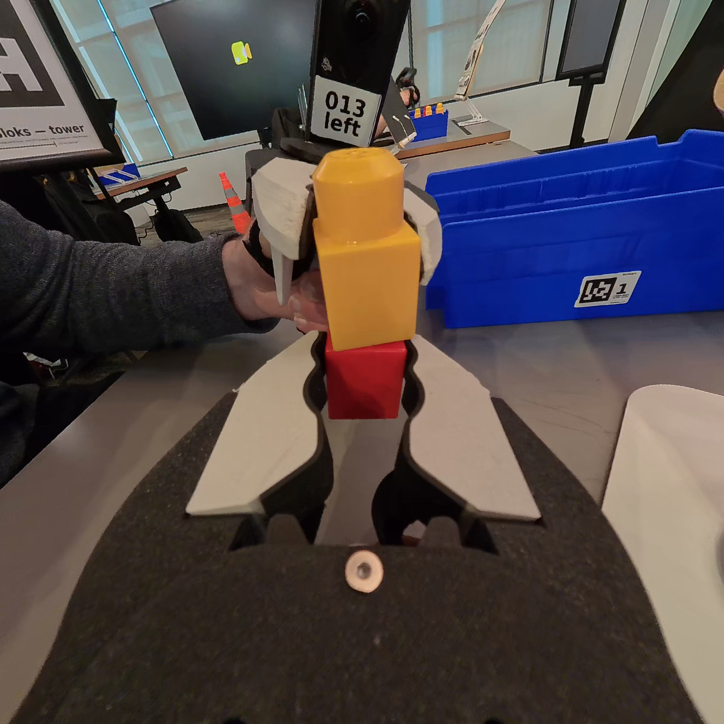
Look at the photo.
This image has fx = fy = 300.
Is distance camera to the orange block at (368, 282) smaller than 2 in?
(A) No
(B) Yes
A
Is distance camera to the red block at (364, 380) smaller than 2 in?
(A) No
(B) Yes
A
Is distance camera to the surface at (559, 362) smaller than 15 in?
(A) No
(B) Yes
B
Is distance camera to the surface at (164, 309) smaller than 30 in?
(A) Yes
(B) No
A
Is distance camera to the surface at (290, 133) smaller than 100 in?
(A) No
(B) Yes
B
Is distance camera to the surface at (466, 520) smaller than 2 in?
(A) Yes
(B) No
B
